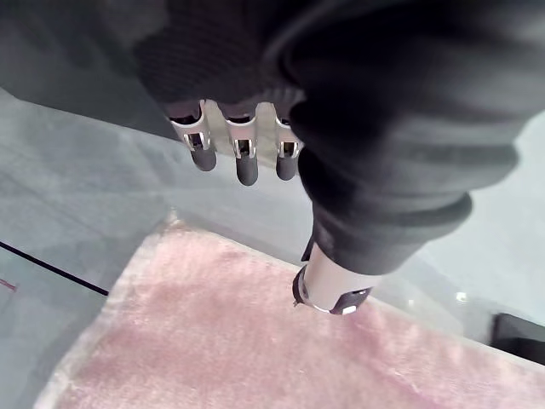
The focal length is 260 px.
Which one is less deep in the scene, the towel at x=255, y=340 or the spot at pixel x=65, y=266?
the towel at x=255, y=340
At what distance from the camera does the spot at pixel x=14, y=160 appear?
approximately 36.9 centimeters
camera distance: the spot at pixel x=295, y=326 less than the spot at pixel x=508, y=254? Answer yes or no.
yes
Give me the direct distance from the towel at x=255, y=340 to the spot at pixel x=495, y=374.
approximately 17.8 centimeters
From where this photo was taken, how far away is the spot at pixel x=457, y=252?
approximately 27.6 centimeters
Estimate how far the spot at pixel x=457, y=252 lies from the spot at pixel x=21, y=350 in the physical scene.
approximately 50.3 centimeters
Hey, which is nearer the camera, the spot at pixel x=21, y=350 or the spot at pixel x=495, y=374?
the spot at pixel x=495, y=374
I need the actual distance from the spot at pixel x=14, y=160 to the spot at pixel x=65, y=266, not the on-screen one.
approximately 19.2 centimeters
